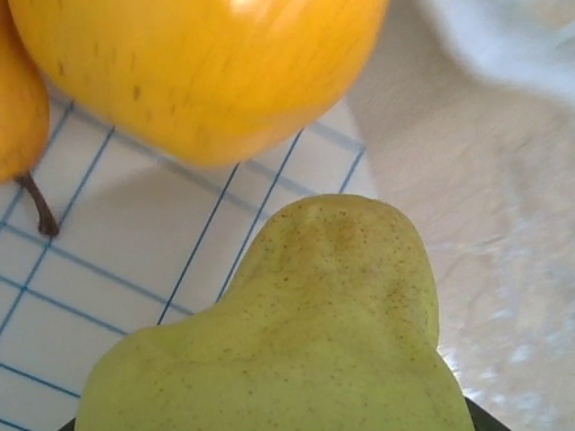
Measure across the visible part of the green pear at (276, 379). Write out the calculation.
Actual size ≈ 5.8 cm
Opposite edges: (89, 379), (455, 379)
Size in the image = 455 - 89 = 366 px
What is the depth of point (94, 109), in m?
0.101
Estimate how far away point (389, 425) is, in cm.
7.1
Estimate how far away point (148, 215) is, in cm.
14.3
